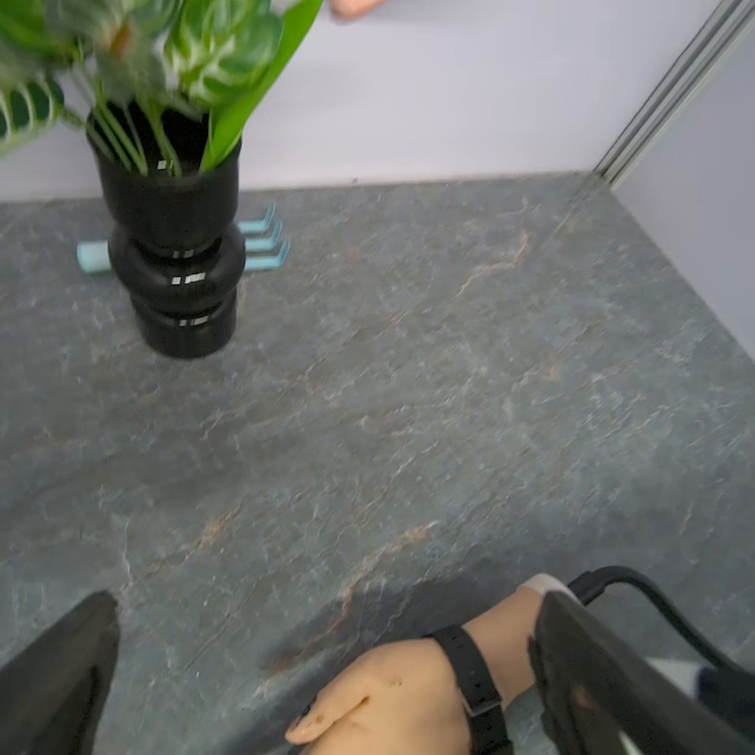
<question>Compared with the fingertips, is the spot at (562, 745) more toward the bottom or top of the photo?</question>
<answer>Bottom.</answer>
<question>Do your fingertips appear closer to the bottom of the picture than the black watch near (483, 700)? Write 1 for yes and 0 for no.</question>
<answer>0.</answer>
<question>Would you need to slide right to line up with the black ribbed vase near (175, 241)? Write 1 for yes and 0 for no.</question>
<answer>0</answer>
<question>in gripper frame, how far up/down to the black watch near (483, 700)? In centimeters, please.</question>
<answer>Down 16.3 centimeters.</answer>
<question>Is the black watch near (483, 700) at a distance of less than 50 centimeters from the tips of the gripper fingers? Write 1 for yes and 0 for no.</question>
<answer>1</answer>
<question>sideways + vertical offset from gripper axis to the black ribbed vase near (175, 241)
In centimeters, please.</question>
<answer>Left 9.5 centimeters; up 3.3 centimeters.</answer>
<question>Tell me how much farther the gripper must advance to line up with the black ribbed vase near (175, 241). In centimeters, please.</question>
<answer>22.9 centimeters.</answer>
